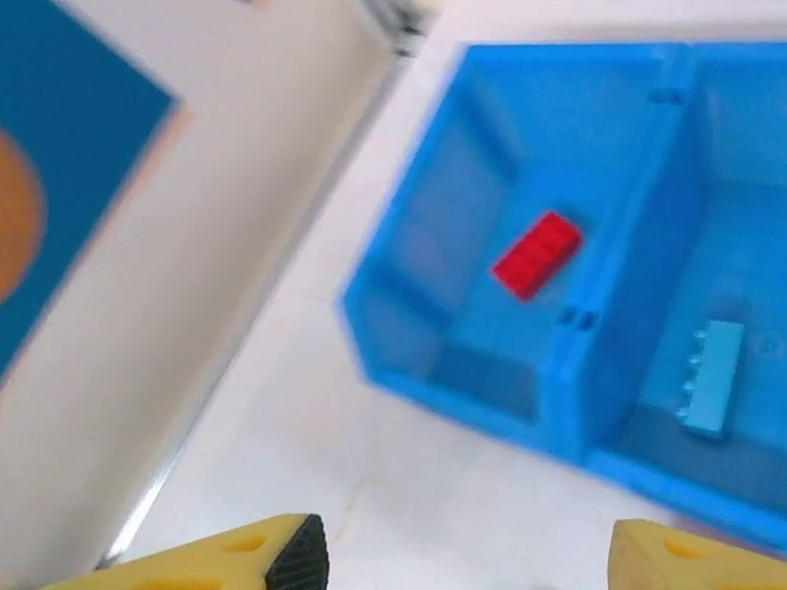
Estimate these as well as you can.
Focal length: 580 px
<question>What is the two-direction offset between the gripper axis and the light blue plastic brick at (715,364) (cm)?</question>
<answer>right 14.3 and down 9.0</answer>
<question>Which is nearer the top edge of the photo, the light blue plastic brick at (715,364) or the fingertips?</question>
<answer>the light blue plastic brick at (715,364)</answer>
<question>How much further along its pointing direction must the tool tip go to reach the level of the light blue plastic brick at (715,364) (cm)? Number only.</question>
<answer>22.0</answer>
